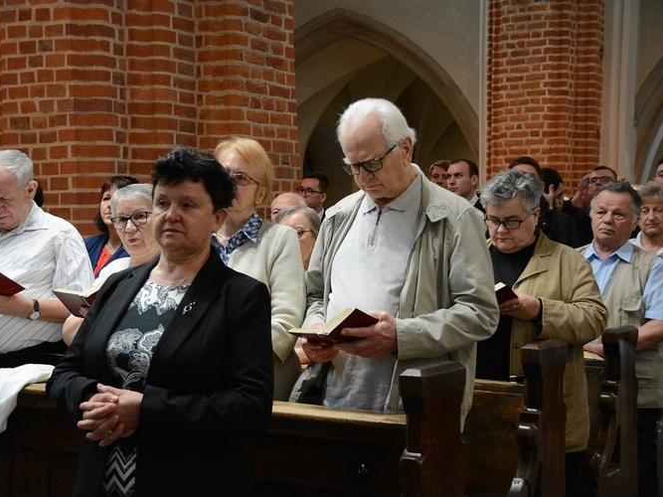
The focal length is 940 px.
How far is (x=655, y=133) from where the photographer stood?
526 inches

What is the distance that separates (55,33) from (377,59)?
10.5 meters

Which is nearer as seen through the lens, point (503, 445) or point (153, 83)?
point (503, 445)

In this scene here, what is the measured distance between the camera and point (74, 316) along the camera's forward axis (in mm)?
3889

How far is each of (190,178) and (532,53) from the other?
9.70 m

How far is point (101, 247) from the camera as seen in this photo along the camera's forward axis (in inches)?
212

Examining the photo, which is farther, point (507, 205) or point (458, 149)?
point (458, 149)

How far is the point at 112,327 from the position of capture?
2613 mm

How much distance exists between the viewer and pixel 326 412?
3.07 meters

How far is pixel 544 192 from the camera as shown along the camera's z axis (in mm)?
7964

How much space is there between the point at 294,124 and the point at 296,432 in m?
3.95

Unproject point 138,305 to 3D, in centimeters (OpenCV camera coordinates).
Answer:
(-54, 16, 264)

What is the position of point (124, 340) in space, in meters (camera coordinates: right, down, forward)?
(-0.57, 0.25, 2.58)

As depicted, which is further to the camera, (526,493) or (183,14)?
(183,14)

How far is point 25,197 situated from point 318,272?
1.55 metres

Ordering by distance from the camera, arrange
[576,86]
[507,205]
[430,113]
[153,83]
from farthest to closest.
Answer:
[430,113] > [576,86] > [153,83] > [507,205]

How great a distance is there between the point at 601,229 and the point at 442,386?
2.33 metres

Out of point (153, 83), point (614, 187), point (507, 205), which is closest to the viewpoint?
point (507, 205)

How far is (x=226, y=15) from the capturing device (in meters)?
6.24

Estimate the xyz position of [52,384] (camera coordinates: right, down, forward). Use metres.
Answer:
(-0.81, 0.39, 2.71)

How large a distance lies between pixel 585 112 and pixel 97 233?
7665 millimetres

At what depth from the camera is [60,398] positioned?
2.64 meters

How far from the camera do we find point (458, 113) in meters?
13.5
